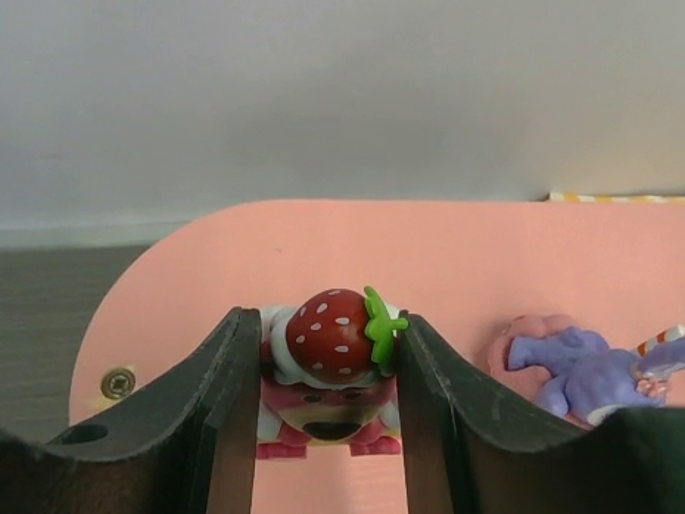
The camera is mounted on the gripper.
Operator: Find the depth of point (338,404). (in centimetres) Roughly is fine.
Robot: 14
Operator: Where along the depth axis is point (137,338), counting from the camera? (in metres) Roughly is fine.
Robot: 0.24
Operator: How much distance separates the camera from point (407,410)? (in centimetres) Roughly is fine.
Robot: 11
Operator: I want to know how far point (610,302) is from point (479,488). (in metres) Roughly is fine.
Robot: 0.25
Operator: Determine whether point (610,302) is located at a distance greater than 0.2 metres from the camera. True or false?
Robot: true
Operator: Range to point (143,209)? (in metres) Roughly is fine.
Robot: 0.67
